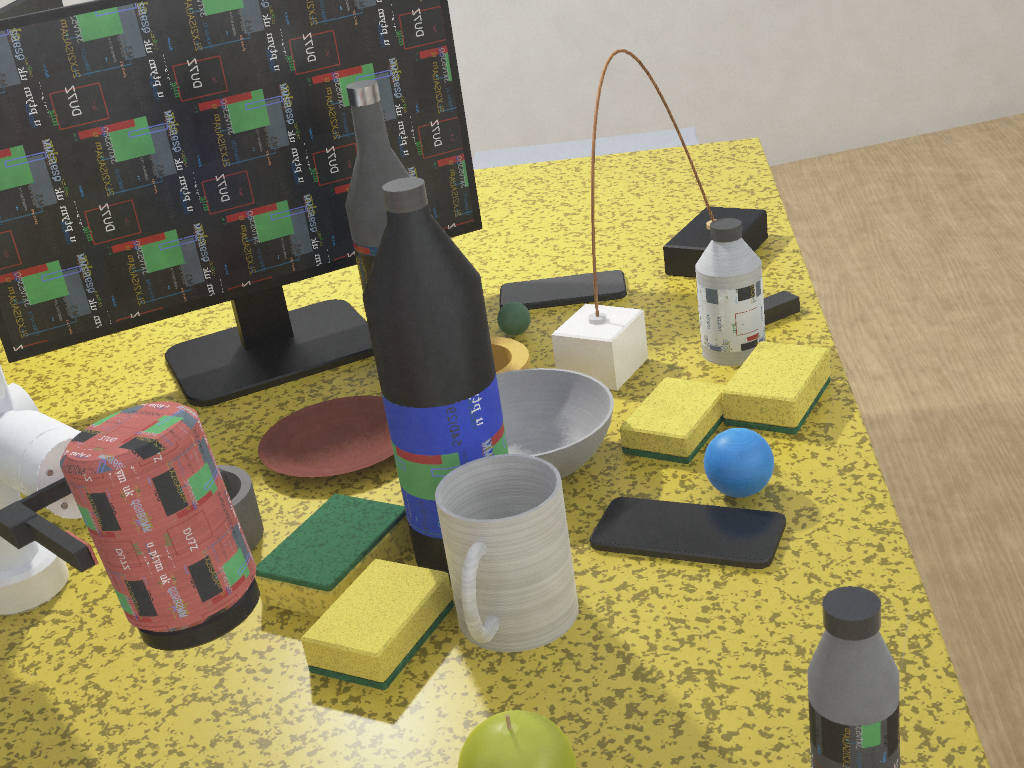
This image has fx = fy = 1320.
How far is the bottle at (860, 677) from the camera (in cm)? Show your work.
Physical size ≈ 4.7 cm
Endpoints: (808, 677), (898, 677)
Size in the image = 898 - 808 = 90 px
Depth = focal length · physical size / size in the image = 1320 · 4.7 / 90 = 68.9 cm
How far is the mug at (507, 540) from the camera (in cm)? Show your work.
Physical size ≈ 14.2 cm
Endpoints: (492, 456), (527, 649)
Size in the image = √((527 - 492)² + (649 - 456)²) = 196 px
Depth = focal length · physical size / size in the image = 1320 · 14.2 / 196 = 95.6 cm
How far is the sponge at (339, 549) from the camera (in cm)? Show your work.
Physical size ≈ 12.3 cm
Endpoints: (278, 606), (389, 504)
Size in the image = √((389 - 278)² + (606 - 504)²) = 151 px
Depth = focal length · physical size / size in the image = 1320 · 12.3 / 151 = 107.5 cm
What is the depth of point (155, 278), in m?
1.380
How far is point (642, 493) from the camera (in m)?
1.111
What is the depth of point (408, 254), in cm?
93.0
